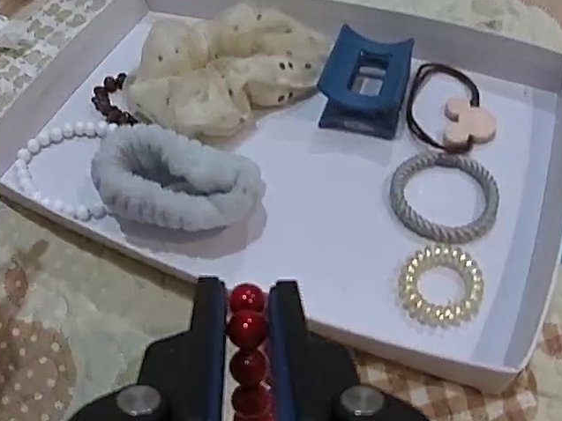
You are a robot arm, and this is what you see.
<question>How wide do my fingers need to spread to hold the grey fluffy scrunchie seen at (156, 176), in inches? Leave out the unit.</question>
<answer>1.8</answer>
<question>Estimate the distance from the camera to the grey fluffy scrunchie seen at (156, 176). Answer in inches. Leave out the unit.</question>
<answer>11.0</answer>
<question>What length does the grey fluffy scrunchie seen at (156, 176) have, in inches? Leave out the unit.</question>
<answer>3.3</answer>
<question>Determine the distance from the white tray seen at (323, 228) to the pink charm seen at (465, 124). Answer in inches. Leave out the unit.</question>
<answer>4.2</answer>
